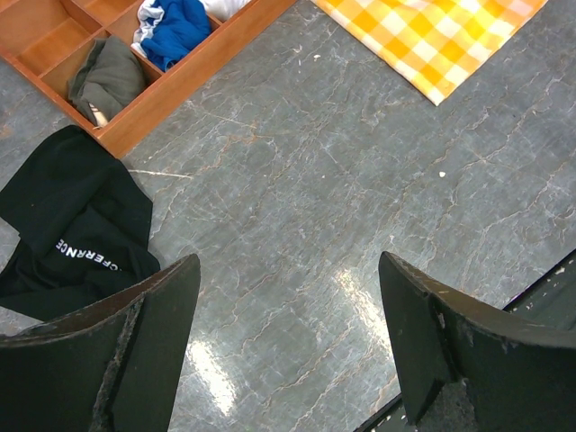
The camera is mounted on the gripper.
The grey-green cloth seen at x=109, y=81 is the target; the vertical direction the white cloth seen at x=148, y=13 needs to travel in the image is down.
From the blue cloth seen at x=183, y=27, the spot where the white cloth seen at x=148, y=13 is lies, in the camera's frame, 3.9cm left, 1.9cm up and 0.9cm forward.
